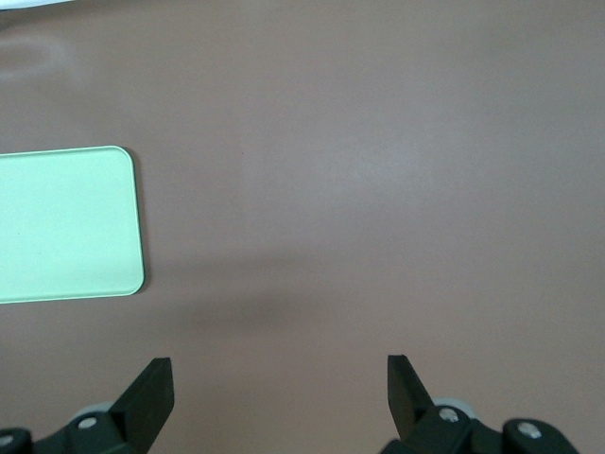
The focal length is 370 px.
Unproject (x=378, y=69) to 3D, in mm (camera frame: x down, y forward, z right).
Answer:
(-273, 626, 127)

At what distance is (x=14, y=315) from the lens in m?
0.668

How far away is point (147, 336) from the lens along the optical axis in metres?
0.665

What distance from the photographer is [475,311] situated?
0.649 meters

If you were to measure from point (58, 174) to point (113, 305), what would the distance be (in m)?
0.253

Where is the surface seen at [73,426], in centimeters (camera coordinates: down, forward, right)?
(5.5, 10.2, -6.5)

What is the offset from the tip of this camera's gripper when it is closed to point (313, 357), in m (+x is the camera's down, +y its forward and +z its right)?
(0.173, 0.497, 0.026)

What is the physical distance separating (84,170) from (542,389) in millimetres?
909

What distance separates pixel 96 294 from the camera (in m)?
0.658

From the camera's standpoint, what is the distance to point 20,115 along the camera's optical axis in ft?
2.112

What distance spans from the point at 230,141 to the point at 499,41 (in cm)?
49.2

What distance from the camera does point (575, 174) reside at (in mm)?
629

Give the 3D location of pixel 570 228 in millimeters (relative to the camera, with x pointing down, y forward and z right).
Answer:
(0, 635, 466)

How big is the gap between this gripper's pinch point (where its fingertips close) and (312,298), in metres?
0.495

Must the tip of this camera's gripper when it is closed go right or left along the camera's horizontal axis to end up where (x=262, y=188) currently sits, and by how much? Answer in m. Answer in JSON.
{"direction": "left", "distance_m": 0.064}

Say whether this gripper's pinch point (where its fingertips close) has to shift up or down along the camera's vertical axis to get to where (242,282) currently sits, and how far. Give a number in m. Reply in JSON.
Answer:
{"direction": "down", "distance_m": 0.036}

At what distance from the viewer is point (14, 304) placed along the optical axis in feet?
2.188

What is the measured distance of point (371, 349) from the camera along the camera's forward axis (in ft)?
2.157

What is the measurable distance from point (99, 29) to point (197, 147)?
10.41 inches

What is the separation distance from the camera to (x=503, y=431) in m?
0.102

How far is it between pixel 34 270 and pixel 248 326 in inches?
15.76

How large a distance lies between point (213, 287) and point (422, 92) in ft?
1.641
